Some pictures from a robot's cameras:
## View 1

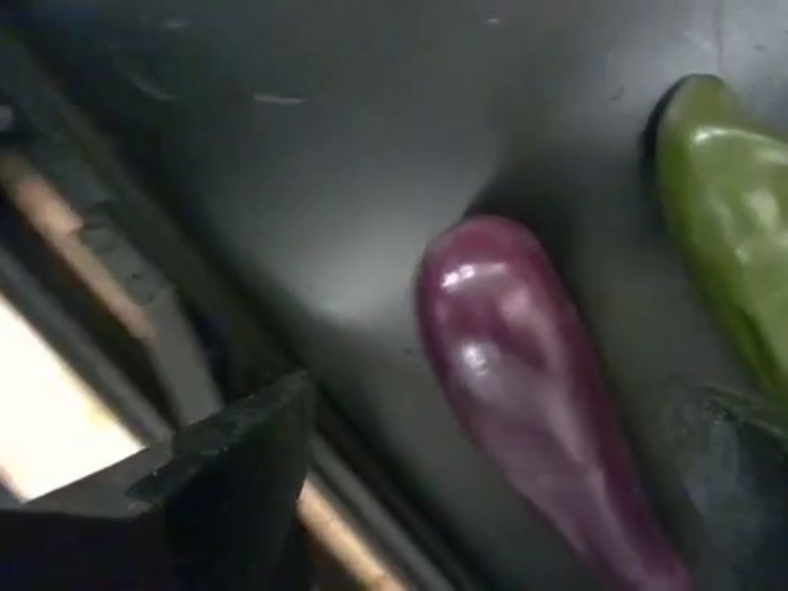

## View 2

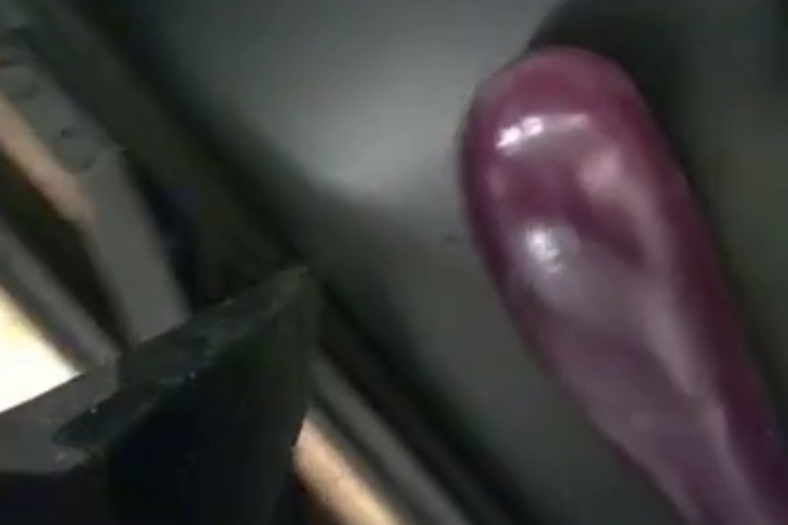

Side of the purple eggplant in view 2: right.
